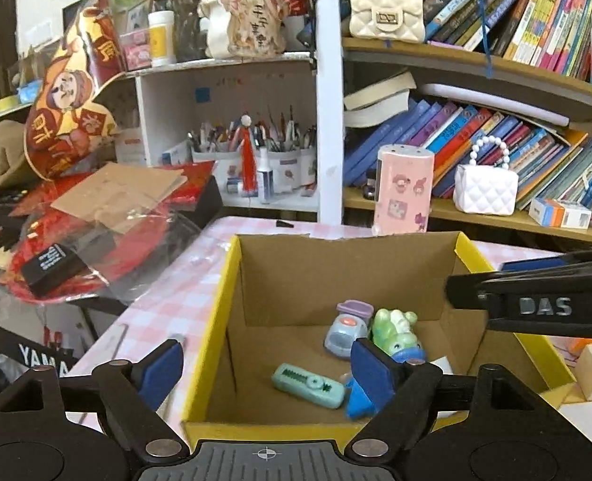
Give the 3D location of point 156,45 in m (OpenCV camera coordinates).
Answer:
(-0.277, -0.405, 0.603)

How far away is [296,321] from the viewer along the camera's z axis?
375mm

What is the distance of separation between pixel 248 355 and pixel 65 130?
2.064 ft

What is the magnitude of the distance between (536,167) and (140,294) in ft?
2.371

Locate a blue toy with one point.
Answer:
[359,399]

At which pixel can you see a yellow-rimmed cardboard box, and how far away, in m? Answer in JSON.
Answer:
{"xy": [220, 307], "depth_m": 0.238}

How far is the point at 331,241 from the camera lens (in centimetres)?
33.8

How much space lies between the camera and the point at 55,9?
2.607ft

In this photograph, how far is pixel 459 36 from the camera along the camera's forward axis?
49.6cm

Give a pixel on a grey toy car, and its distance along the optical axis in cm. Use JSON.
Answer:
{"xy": [345, 333], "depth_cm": 32.2}

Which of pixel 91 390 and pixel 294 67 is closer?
pixel 91 390

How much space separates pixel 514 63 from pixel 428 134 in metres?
0.217

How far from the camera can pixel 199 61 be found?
23.80 inches

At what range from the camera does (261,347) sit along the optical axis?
351 mm

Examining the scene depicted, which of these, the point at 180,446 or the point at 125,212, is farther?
the point at 125,212

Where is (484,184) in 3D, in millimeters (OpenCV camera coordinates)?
(330, -100, 550)

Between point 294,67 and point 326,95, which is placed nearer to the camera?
point 326,95

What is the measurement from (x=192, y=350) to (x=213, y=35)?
1.522ft

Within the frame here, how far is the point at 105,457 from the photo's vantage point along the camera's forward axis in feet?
0.161

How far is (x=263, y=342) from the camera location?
357 mm

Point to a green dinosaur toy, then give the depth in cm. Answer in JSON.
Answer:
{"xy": [394, 331], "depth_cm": 32.2}
